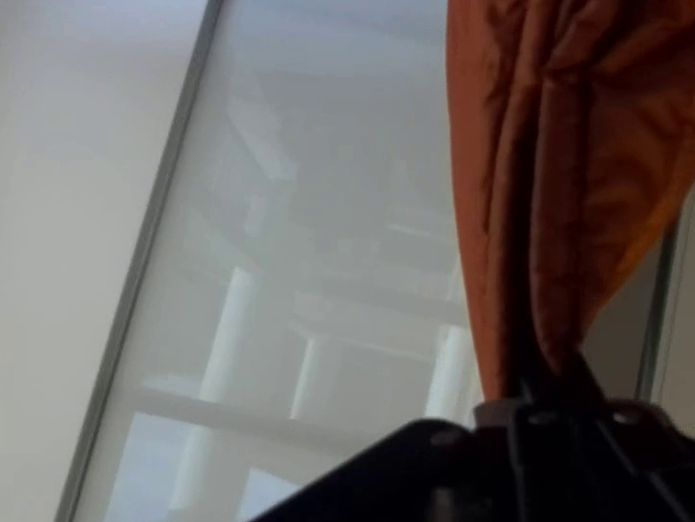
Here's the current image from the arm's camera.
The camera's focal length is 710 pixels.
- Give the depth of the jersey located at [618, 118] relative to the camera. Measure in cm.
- 13.5 cm
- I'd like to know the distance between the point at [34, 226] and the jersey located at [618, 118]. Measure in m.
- 1.644 m
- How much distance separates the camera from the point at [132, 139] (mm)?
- 1633 mm
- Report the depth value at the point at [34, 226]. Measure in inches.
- 63.4 in
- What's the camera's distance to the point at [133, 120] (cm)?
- 163.9 cm
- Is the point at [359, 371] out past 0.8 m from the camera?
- Yes
